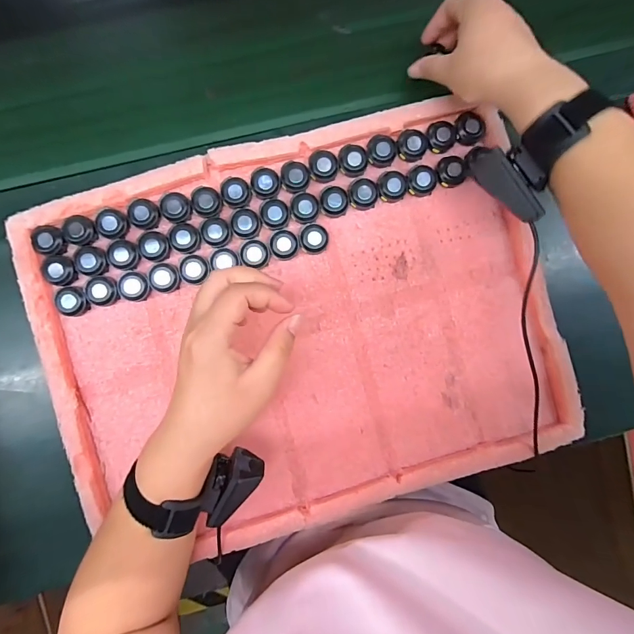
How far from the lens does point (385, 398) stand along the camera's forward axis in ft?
1.256

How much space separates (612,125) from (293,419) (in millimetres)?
354

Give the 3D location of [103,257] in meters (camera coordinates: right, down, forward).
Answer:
(-0.207, -0.058, 0.352)

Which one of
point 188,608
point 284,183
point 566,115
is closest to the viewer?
point 566,115

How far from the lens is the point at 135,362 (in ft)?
1.193

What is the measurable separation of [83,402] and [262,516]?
0.211 metres

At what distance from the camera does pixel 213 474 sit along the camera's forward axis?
0.963 ft

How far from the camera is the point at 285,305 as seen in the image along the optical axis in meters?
0.258

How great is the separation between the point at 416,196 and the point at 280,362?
0.241 metres

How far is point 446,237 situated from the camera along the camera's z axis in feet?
1.268

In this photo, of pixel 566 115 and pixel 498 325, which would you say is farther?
pixel 498 325

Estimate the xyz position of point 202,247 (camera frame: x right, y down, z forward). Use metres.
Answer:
(-0.116, -0.070, 0.368)

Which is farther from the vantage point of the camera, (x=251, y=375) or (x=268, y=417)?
(x=268, y=417)

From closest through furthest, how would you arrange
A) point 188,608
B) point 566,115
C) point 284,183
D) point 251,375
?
point 251,375 < point 566,115 < point 284,183 < point 188,608

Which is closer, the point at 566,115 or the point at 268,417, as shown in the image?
the point at 566,115

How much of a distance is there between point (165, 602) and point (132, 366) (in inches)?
8.07

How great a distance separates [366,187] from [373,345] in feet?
0.525

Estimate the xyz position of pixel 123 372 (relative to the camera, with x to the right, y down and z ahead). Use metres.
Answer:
(-0.192, 0.055, 0.363)

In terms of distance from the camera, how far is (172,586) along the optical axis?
31.6cm

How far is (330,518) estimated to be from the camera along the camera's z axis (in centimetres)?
36.6

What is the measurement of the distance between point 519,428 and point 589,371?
124 mm

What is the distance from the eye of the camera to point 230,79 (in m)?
0.393

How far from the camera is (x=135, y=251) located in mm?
355
